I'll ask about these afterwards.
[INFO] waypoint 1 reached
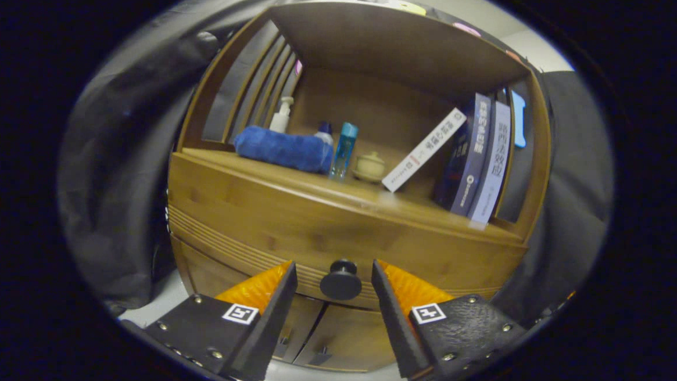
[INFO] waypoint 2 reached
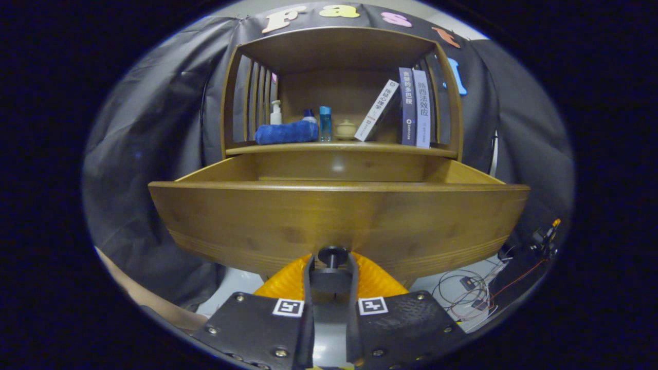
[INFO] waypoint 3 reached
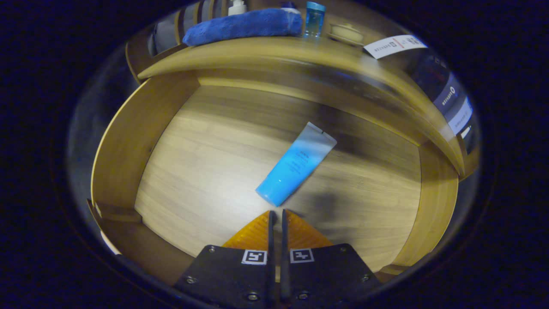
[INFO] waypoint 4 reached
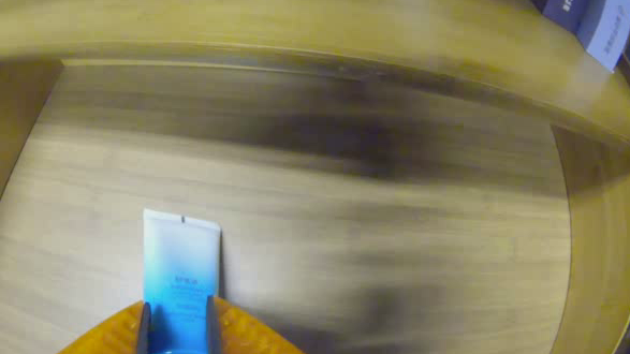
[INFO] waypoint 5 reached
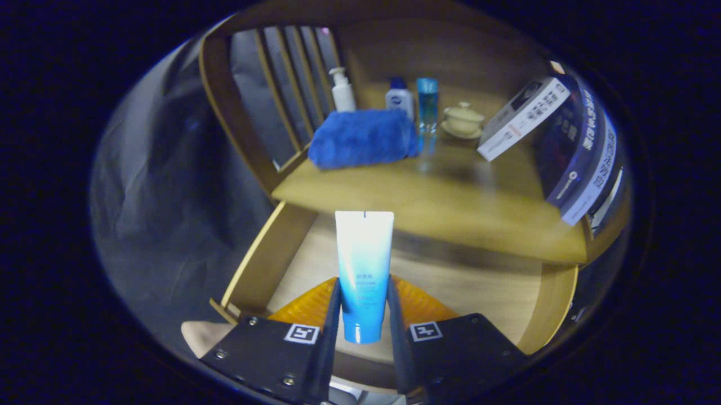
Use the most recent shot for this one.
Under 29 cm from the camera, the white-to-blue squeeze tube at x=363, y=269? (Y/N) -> Y
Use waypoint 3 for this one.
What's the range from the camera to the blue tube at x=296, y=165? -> The depth of the blue tube at x=296, y=165 is 15.0 cm.
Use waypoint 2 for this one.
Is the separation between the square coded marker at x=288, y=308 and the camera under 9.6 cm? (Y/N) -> Y
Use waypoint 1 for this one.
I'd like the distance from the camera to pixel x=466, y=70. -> From where the picture was taken, pixel x=466, y=70 is about 28.3 cm away.
